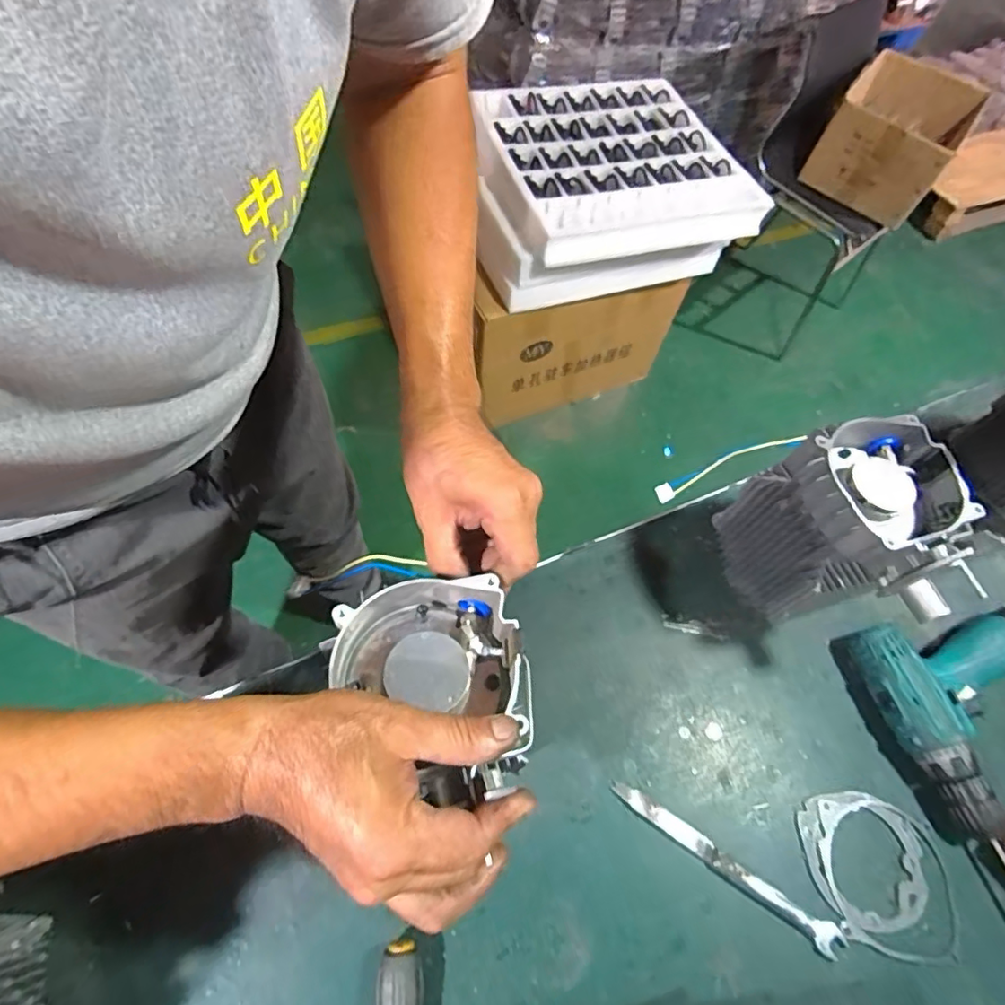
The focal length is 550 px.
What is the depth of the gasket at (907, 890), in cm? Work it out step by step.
Edge pixels: (852, 790), (909, 963)
Actual size parallel to the image plane ≈ 15.6 cm
Size in pixels = √((909 - 852)² + (963 - 790)²) = 182 px
Depth = focal length · actual size / size in pixels = 550 · 15.6 / 182 = 47.1 cm
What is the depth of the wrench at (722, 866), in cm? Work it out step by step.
Edge pixels: (622, 783), (840, 948)
Actual size parallel to the image plane ≈ 23.3 cm
Size in pixels = √((840 - 622)² + (948 - 783)²) = 273 px
Depth = focal length · actual size / size in pixels = 550 · 23.3 / 273 = 46.9 cm
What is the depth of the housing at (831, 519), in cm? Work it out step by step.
Edge pixels: (731, 589), (957, 462)
Actual size parallel to the image plane ≈ 24.2 cm
Size in pixels = √((957 - 731)² + (589 - 462)²) = 259 px
Depth = focal length · actual size / size in pixels = 550 · 24.2 / 259 = 51.4 cm
